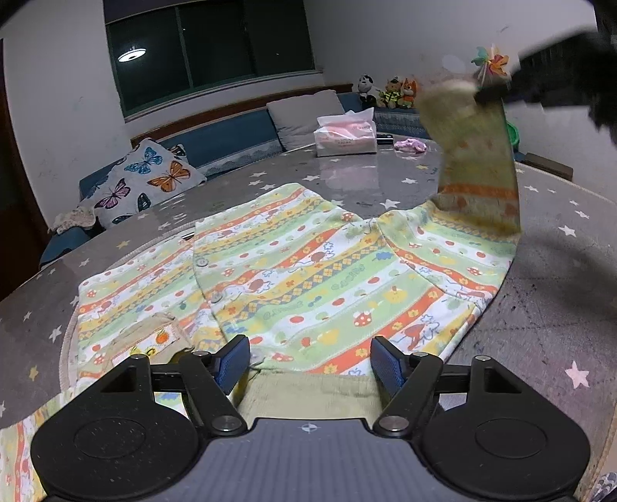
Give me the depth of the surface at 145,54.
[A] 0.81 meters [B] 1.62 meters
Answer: B
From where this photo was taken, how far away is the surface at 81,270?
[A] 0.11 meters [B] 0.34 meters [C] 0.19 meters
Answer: B
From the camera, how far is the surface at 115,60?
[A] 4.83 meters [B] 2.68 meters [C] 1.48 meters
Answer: C
